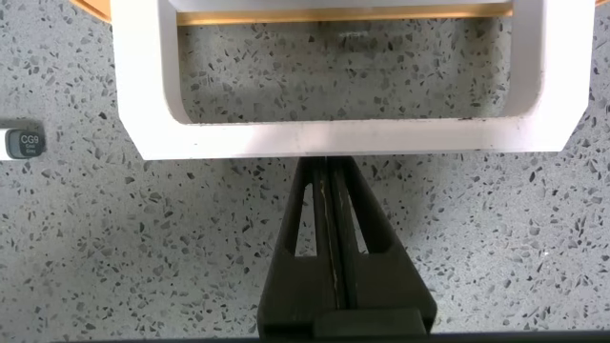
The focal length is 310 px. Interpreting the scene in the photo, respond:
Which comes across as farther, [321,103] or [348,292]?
[321,103]

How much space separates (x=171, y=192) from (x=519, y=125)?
13.4 centimetres

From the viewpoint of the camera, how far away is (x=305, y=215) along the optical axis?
0.457 feet

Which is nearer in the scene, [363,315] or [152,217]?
[363,315]

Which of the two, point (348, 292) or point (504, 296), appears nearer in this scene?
point (348, 292)

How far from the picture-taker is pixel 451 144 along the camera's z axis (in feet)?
0.310

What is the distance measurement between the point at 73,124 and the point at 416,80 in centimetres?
15.3

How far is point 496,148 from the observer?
0.094 metres

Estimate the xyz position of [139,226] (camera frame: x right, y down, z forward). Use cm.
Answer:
(-7.3, 2.5, 13.9)

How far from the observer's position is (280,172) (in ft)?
0.447

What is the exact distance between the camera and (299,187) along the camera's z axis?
0.332ft

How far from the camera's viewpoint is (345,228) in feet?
0.275

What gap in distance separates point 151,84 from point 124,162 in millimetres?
59

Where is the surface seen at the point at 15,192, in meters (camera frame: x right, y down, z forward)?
(-0.130, 0.010, 0.140)

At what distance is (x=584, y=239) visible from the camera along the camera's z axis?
0.135 metres

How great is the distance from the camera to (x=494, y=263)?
5.37 inches

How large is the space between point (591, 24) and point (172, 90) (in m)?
0.127

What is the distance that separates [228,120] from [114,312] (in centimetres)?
10.5

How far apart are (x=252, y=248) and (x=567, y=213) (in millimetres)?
140

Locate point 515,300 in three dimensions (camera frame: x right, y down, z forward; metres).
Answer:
(0.097, 0.059, 0.137)

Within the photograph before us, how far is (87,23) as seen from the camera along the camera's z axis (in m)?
0.134
